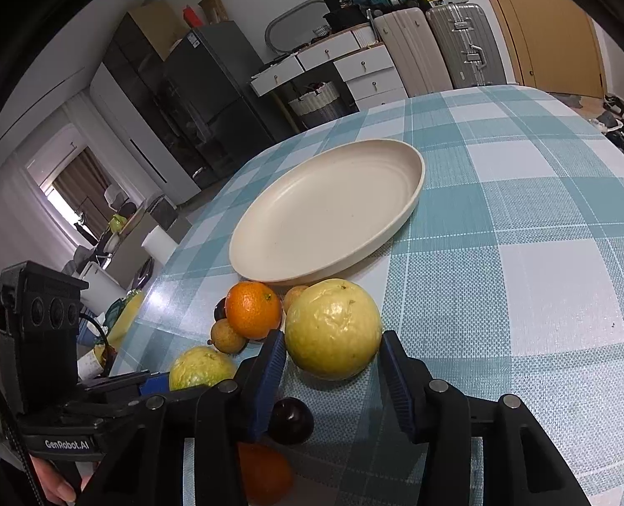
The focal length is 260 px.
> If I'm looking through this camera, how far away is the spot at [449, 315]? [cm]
13.0
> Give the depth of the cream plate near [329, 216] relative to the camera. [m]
0.252
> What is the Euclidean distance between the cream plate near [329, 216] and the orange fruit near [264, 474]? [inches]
8.7
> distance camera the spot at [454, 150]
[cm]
24.0
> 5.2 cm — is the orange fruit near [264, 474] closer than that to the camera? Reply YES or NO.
NO
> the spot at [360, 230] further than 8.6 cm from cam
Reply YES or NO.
YES
